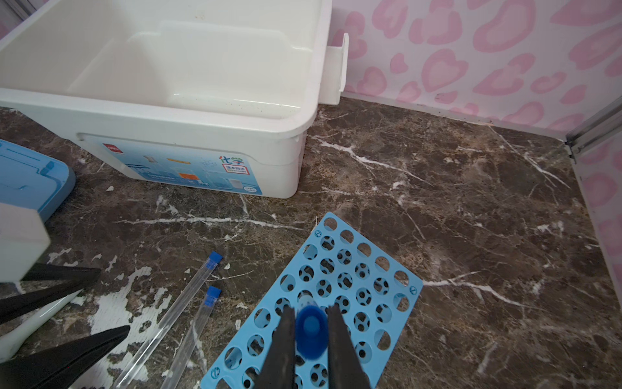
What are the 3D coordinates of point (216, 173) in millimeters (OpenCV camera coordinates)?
(-118, -26, 277)

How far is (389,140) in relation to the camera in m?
0.391

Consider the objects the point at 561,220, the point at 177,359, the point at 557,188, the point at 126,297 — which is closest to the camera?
the point at 177,359

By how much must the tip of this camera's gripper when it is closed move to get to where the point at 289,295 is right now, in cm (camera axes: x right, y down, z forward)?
(-1.9, 4.8, 13.2)

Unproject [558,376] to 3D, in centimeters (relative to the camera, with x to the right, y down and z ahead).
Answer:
(28.5, 19.4, 24.7)

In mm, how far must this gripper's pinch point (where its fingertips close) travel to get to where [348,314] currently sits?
146

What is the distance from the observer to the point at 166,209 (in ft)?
1.075

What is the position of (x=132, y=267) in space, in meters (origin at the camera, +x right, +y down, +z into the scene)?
(-0.237, 0.091, 0.291)

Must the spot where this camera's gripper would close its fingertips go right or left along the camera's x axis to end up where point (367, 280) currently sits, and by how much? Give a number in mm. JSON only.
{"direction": "right", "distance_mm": 63}

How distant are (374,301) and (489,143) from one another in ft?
1.184

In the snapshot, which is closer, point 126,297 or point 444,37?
point 126,297

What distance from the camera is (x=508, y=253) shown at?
0.307m

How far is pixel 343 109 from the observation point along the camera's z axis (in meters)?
0.421

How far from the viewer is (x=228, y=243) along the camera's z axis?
307 mm

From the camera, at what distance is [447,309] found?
0.903 feet

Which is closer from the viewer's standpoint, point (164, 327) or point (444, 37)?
point (164, 327)

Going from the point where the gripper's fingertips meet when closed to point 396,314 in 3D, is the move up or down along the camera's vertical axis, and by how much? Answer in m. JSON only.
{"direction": "down", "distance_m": 0.063}

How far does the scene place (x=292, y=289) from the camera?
22.9cm

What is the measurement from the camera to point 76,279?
0.194 metres

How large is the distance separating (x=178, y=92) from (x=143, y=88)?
0.191 ft

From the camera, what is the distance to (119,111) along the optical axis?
179mm

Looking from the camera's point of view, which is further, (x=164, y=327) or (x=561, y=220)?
(x=561, y=220)

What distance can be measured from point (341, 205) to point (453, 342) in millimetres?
208

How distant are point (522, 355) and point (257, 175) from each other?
14.69 inches

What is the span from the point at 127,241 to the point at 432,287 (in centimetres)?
42.3

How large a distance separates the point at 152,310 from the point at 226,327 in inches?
3.80

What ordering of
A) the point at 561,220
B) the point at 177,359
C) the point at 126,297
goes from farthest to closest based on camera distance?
the point at 561,220 → the point at 126,297 → the point at 177,359
